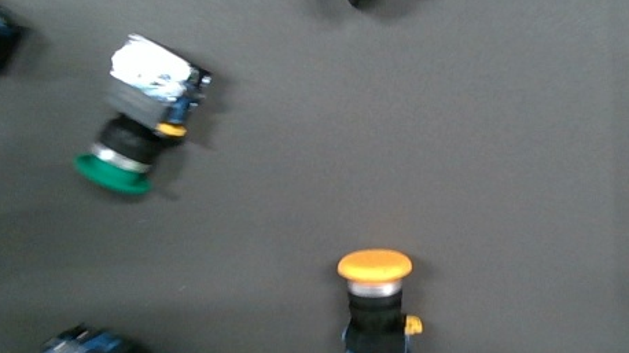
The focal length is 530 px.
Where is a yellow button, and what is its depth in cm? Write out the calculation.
Pixel: (372, 267)
Opposite edges: (338, 266), (411, 266)
Size in the image = 411 - 338 = 73 px
Real size ≈ 3.8 cm
Depth = focal length · real size / size in the image = 530 · 3.8 / 73 = 27.6 cm
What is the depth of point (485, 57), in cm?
27.8
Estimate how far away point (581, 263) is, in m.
0.291
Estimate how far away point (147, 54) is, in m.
0.263
